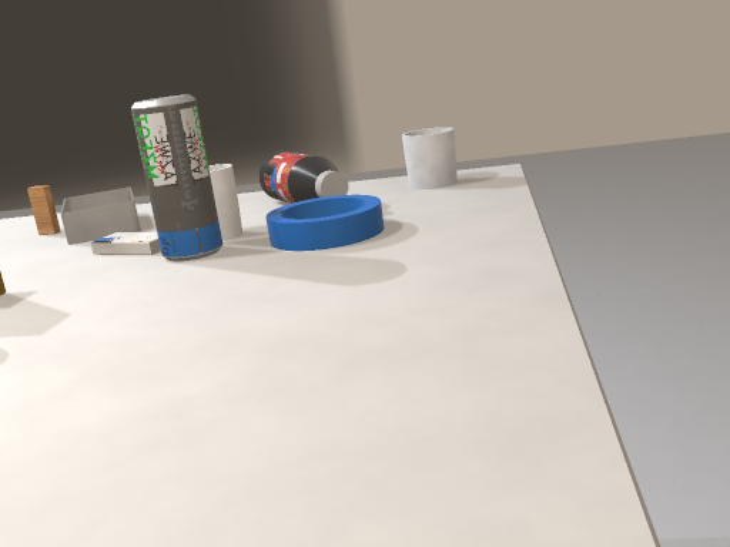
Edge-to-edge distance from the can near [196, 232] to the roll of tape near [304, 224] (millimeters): 41 millimeters
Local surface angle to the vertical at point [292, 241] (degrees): 0°
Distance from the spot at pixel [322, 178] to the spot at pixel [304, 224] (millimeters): 124 millimeters
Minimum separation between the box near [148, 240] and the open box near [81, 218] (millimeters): 42 millimeters
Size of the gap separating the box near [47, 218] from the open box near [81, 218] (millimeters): 10 millimeters
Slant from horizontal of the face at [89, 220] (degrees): 90°
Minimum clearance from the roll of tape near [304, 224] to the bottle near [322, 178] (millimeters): 22 millimeters
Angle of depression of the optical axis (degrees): 17°
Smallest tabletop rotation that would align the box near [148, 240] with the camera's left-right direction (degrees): 26°
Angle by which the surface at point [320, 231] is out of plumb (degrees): 0°
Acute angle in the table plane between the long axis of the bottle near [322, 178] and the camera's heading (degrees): 27°
